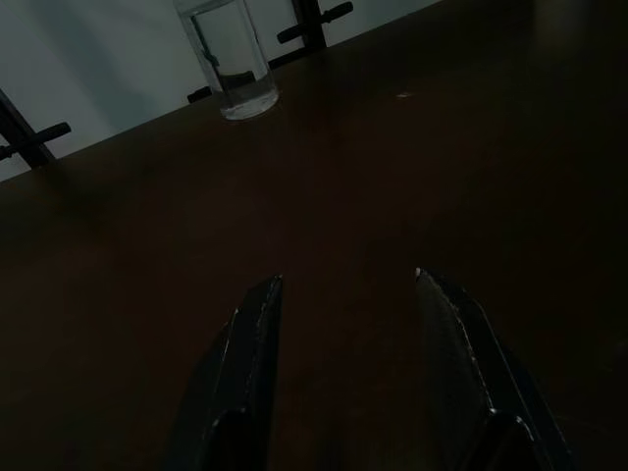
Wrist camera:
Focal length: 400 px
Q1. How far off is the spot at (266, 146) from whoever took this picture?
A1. Estimated at 35.5 cm.

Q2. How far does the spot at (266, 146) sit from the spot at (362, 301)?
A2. Close to 21.4 cm.

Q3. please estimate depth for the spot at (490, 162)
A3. Somewhere near 24.0 cm.

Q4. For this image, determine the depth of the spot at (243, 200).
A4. I'd estimate 29.2 cm.

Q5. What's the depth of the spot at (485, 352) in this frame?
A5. Maybe 7.4 cm.

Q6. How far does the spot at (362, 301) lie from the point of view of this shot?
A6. The depth is 18.2 cm.

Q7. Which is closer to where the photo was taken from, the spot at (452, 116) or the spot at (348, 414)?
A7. the spot at (348, 414)

